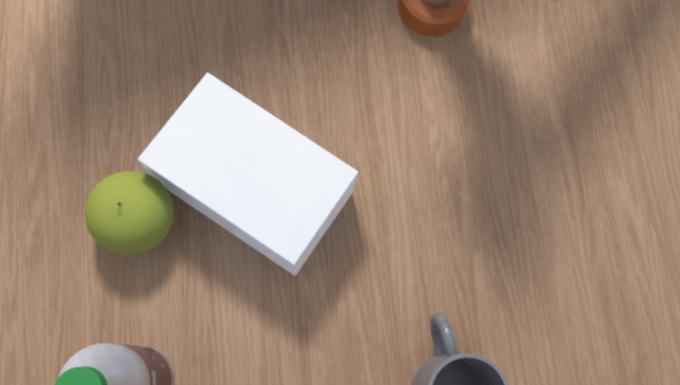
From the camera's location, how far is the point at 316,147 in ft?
1.895

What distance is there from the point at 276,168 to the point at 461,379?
25.2 cm

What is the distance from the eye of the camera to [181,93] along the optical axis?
0.666 metres

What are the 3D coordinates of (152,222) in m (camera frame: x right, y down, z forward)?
(-0.157, 0.025, 0.578)

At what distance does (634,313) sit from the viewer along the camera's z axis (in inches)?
25.15

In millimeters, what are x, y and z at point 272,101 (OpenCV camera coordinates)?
(-66, -89, 669)

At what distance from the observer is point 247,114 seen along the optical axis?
58.1cm

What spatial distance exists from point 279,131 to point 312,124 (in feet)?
0.298

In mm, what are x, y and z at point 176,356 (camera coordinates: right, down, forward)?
(-144, 144, 609)

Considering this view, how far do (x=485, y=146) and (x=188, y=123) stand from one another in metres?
0.288

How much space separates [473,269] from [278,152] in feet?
0.714

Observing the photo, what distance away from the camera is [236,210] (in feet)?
1.842

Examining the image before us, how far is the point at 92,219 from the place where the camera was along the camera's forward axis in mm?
575

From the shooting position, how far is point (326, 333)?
620mm

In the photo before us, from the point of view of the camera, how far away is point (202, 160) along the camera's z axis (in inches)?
22.43

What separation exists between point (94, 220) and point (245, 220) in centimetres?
12.7

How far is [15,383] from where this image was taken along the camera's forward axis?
59.8cm

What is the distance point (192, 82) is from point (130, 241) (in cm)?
17.8
